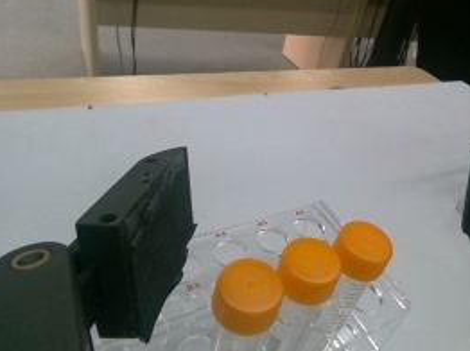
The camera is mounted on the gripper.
Tell me the distance between the camera and the orange cap @ 248,296. Round it.
That's 0.11 m.
open gripper how much for the orange cap @ 248,296? Round it.
Around 0.02 m, I'd say.
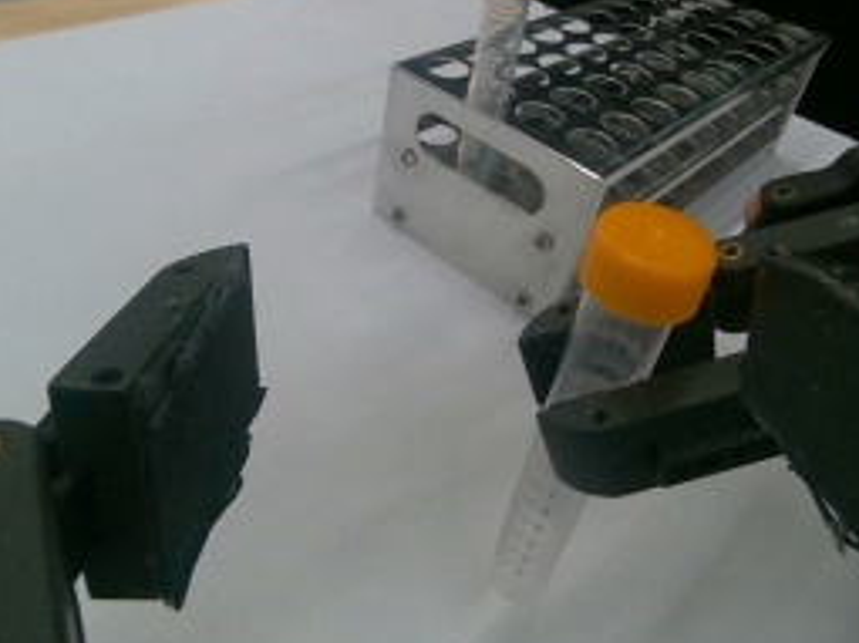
Tell me the distance between the camera and the orange cap @ 648,257. Round it.
That's 0.12 m.
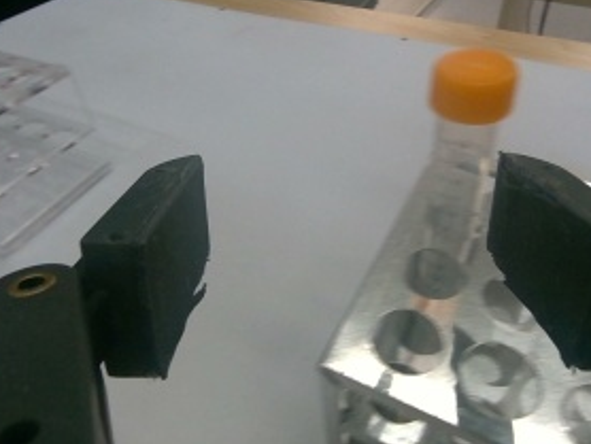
Tell me the distance between the camera and the orange cap @ 475,73. Round it.
That's 0.11 m.
